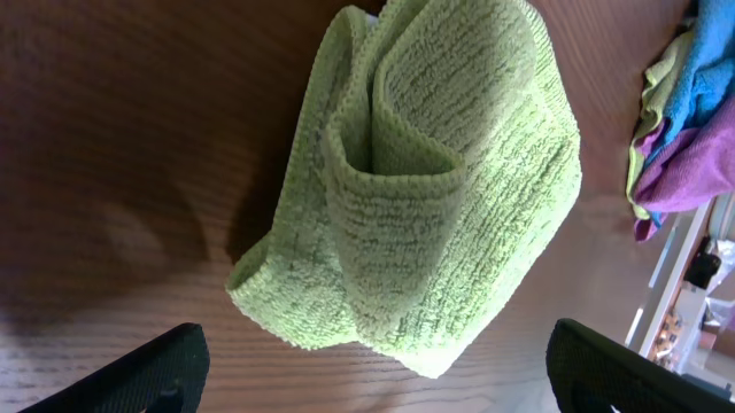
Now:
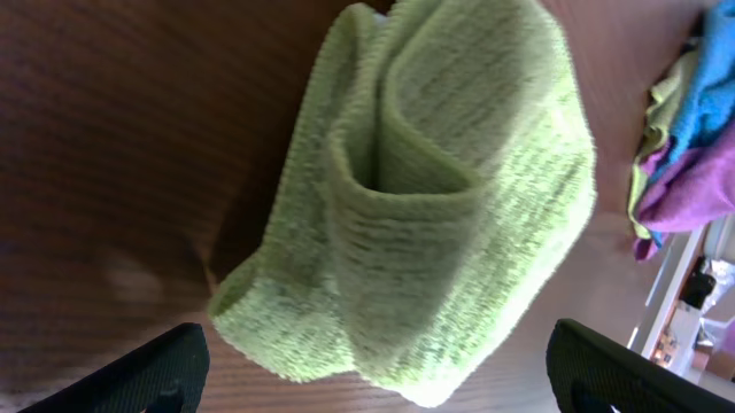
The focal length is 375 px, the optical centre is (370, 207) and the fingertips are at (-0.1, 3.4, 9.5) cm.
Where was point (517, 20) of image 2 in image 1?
[497, 15]
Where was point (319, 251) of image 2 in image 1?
[323, 231]
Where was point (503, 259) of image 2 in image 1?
[494, 237]
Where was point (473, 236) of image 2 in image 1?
[459, 214]
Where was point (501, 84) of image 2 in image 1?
[484, 75]
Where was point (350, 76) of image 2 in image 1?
[346, 73]
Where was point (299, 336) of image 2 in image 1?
[307, 307]
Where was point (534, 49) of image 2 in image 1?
[514, 42]
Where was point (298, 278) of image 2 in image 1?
[304, 254]
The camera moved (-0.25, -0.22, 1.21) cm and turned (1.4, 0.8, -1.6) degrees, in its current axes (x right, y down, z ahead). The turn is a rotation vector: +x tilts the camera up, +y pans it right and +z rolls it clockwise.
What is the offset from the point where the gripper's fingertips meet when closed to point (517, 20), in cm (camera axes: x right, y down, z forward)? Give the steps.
Same point in image 1: (497, 15)
Lens distortion: small
With the camera's turn undone = (497, 15) rotated by (-1.4, -0.8, 1.6) degrees = (495, 31)
Parallax in x = 495 − 517 = -22 px
Pixels from centre = 495 − 370 = 125 px
Depth = (focal length × move right − pixels from centre × move ahead) / parallax = (375 × (-0.25) − 125 × 1.21) / (-22) = (-93.75 − 151.25) / (-22) = -245 / (-22) = 11.1 cm
Right of the camera = (x − centre x) × depth / focal length = (517 − 370) × 11.1 / 375 = 4.4 cm
Down from the camera = (y − centre y) × depth / focal length = (20 − 207) × 11.1 / 375 = -5.5 cm
From the fingertips = (right, down, depth) − fingertips = (4.4, -5.5, 11.1) − (-0.1, 3.4, 9.5) = (4.5, -8.9, 1.6) cm
Between the fingers? no
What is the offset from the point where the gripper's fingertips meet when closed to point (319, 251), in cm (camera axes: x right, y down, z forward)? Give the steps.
Same point in image 1: (323, 231)
Lens distortion: small
With the camera's turn undone = (323, 231) rotated by (-1.4, -0.8, 1.6) degrees = (317, 239)
Parallax in y = 239 − 251 = -12 px
Pixels from centre = 239 − 207 = 32 px
Depth = (focal length × move down − pixels from centre × move ahead) / parallax = (375 × (-0.22) − 32 × 1.21) / (-12) = (-82.5 − 38.72) / (-12) = -121.22 / (-12) = 10.1 cm
Right of the camera = (x − centre x) × depth / focal length = (319 − 370) × 10.1 / 375 = -1.4 cm
Down from the camera = (y − centre y) × depth / focal length = (251 − 207) × 10.1 / 375 = 1.2 cm
From the fingertips = (right, down, depth) − fingertips = (-1.4, 1.2, 10.1) − (-0.1, 3.4, 9.5) = (-1.3, -2.2, 0.6) cm
Between the fingers? maybe
